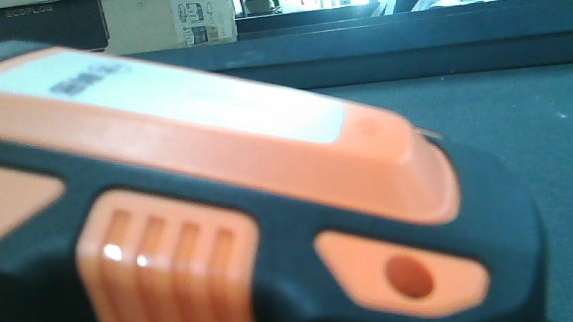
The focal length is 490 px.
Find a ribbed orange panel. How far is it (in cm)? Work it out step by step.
Location: (173, 300)
Edge pixels: (82, 278), (251, 303)
Span in the image = √((251 − 82)² + (303 − 278)²) = 171 px
True span ≈ 2.1 cm
Depth = focal length × true span / span in the image = 490 × 2.1 / 171 = 6.0 cm
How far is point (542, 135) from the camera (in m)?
0.46
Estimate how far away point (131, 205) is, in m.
0.07
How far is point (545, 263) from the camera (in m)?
0.06
